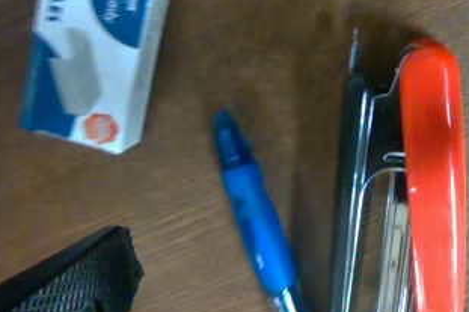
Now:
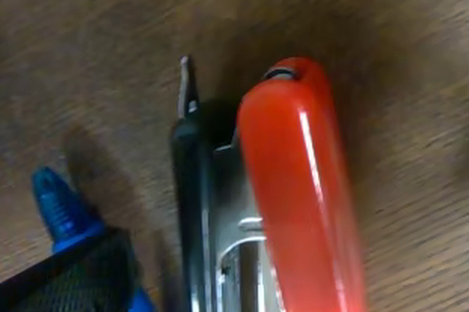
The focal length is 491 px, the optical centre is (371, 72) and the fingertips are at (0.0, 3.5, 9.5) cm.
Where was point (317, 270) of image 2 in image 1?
[442, 196]
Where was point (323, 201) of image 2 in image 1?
[452, 141]
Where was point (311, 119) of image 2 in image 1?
[451, 76]
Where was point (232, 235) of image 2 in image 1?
[378, 165]
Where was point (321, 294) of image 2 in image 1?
[442, 218]
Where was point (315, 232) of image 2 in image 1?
[444, 166]
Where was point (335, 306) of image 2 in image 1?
[449, 234]
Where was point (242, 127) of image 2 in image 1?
[401, 78]
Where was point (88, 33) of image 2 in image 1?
[268, 11]
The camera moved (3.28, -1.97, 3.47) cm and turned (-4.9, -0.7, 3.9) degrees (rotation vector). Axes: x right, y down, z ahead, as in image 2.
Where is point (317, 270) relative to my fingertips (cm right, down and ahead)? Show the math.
Same point in image 1: (442, 196)
Lens distortion: small
Without the rotation = (442, 196) rotated by (4.9, 0.7, -3.9) degrees = (454, 147)
Disparity in x = 454 - 317 = 137 px
Pixels from centre = 454 - 371 = 83 px
Depth = (focal length × move right - pixels from centre × move ahead) / disparity = (491 × 3.28 - 83 × 3.47) / 137 = (1610.48 - 288.01) / 137 = 1322.47 / 137 = 9.7 cm
Right of the camera = (x - centre x) × depth / focal length = (317 - 371) × 9.7 / 491 = -1.1 cm
Down from the camera = (y - centre y) × depth / focal length = (270 - 72) × 9.7 / 491 = 3.9 cm
Offset = (right, down, depth) - fingertips = (-1.1, 3.9, 9.7) - (0.0, 3.5, 9.5) = (-1.1, 0.4, 0.2) cm
Between the fingers? yes
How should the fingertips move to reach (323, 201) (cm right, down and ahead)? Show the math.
Same point in image 1: (452, 141)
Lens distortion: small
Without the rotation = (452, 141) rotated by (4.9, 0.7, -3.9) degrees = (461, 93)
Disparity in x = 461 - 323 = 138 px
Pixels from centre = 461 - 371 = 90 px
Depth = (focal length × move right - pixels from centre × move ahead) / disparity = (491 × 3.28 - 90 × 3.47) / 138 = (1610.48 - 312.3) / 138 = 1298.18 / 138 = 9.4 cm
Right of the camera = (x - centre x) × depth / focal length = (323 - 371) × 9.4 / 491 = -0.9 cm
Down from the camera = (y - centre y) × depth / focal length = (201 - 72) × 9.4 / 491 = 2.5 cm
Offset = (right, down, depth) - fingertips = (-0.9, 2.5, 9.4) - (0.0, 3.5, 9.5) = (-0.9, -1.0, -0.1) cm
Between the fingers? yes
